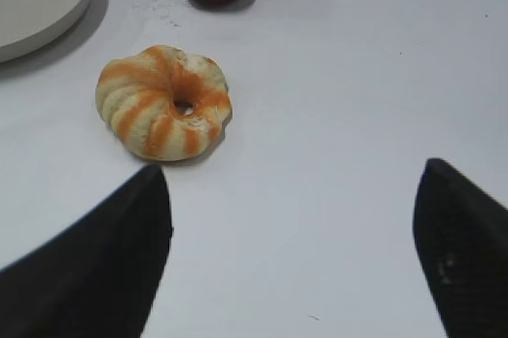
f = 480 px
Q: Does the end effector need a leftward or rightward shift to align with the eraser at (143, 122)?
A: I can't find the eraser in this picture.
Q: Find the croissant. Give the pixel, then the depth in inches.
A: (163, 101), 15 in
